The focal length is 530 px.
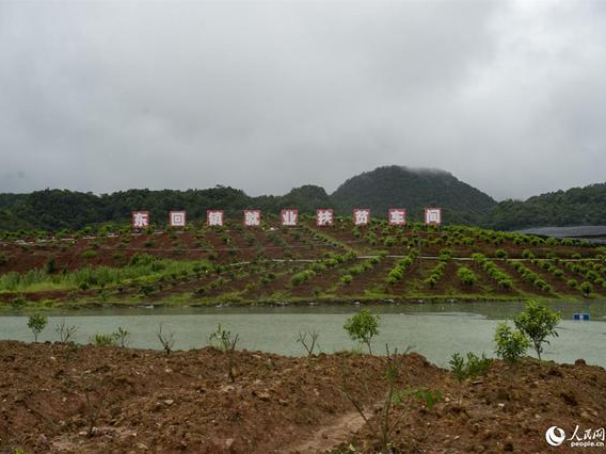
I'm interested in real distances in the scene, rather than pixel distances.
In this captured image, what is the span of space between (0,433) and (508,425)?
27.4ft

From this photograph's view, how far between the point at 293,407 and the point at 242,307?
3040 centimetres

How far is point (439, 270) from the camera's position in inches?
1816

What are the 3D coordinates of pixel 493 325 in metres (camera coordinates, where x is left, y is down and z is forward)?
(-9.72, 5.04, 27.15)

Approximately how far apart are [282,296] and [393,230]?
80.7ft

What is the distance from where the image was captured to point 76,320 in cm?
3330

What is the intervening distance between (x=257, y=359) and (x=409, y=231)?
4918 cm

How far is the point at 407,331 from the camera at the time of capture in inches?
969

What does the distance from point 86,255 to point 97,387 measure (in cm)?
4920

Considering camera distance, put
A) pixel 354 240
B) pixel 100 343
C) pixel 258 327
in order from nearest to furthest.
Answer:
pixel 100 343 < pixel 258 327 < pixel 354 240

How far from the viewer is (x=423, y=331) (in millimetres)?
24476

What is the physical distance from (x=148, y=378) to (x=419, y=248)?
4248 cm

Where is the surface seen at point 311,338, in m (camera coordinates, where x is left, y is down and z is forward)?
(-0.34, 4.76, 22.76)

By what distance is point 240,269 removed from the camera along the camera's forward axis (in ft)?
165

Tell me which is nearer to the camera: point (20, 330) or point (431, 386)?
point (431, 386)

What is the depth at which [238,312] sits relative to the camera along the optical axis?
36389 mm

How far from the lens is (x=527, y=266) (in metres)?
48.1

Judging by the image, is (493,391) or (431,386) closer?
(493,391)

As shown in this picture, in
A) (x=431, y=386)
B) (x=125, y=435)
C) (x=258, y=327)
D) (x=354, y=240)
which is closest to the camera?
(x=125, y=435)

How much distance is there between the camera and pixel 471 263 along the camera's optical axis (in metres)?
49.1

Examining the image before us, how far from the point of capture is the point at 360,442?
7.68m

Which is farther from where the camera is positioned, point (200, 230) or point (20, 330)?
point (200, 230)

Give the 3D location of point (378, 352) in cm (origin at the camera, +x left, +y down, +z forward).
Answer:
(-280, 466, 1982)
